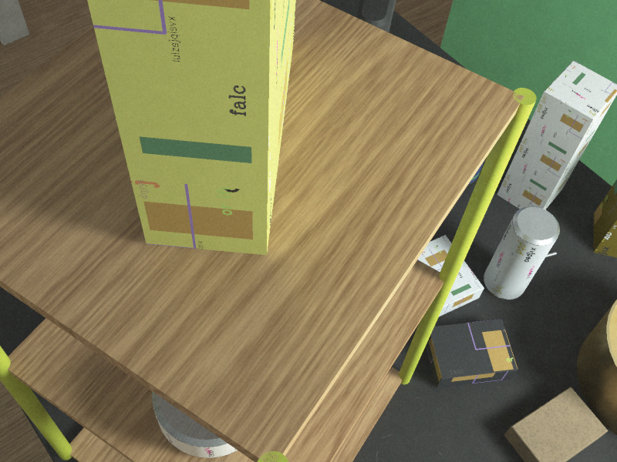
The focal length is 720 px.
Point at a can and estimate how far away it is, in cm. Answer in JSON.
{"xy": [520, 252], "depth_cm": 81.2}
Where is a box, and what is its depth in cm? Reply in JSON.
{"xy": [557, 136], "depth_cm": 85.7}
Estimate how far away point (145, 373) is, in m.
0.337
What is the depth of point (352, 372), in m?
0.584
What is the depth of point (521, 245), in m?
0.803
